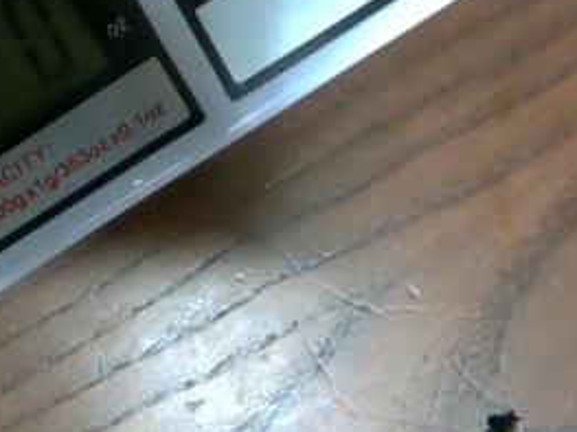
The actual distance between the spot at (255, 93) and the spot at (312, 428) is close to 0.078 meters.
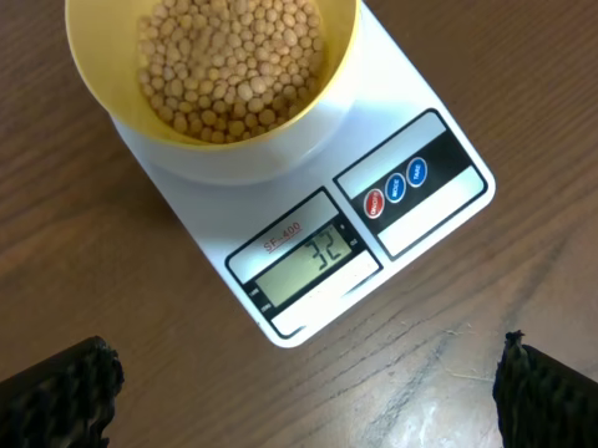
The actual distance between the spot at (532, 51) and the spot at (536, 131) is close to 0.049 meters.
